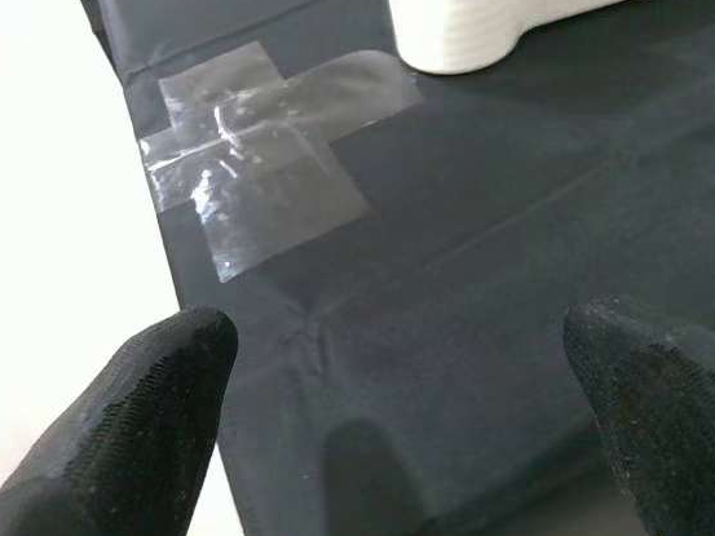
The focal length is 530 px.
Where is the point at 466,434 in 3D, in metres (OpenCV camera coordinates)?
(0.027, 0.042, 0.129)

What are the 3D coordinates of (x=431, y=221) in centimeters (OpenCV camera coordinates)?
(2.5, -1.5, 17.4)

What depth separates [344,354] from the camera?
0.149 meters

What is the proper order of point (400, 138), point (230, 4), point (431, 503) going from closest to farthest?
point (431, 503)
point (400, 138)
point (230, 4)

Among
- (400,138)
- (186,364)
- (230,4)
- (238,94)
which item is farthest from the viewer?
(230,4)

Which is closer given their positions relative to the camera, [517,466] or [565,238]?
[517,466]

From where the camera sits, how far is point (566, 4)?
0.682 ft

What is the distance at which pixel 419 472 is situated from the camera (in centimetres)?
12.6

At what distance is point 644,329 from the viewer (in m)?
0.075

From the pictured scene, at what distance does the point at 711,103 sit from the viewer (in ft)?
0.597

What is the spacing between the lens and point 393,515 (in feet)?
0.396

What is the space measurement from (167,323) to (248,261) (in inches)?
3.80

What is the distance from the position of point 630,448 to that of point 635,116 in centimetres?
14.8

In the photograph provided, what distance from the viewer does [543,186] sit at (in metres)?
0.174

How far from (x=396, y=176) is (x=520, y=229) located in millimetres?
50

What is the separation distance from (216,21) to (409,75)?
14.1cm

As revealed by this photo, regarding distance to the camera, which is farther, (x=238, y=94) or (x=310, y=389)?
(x=238, y=94)

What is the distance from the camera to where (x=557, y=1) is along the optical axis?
0.206 m

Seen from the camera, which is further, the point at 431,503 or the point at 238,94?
the point at 238,94

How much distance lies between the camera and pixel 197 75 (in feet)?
0.875

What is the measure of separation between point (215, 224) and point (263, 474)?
9.7cm

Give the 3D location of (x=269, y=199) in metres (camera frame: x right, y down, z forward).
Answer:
(-0.033, -0.025, 0.196)

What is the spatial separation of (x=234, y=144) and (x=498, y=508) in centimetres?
17.3
